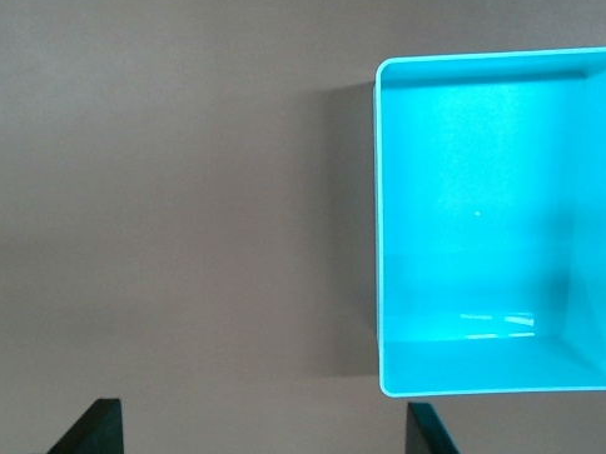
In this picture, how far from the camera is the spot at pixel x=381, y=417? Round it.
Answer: ~60 cm
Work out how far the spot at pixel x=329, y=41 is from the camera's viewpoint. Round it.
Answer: ~50 cm
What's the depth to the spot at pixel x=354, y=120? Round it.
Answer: ~52 cm
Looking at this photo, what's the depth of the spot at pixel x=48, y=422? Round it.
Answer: ~61 cm
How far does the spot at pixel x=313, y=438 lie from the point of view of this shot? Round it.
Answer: ~60 cm
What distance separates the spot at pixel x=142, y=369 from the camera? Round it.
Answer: ~59 cm
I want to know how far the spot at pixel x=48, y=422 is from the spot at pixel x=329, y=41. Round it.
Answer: ~58 cm
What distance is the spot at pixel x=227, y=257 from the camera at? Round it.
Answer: ~56 cm
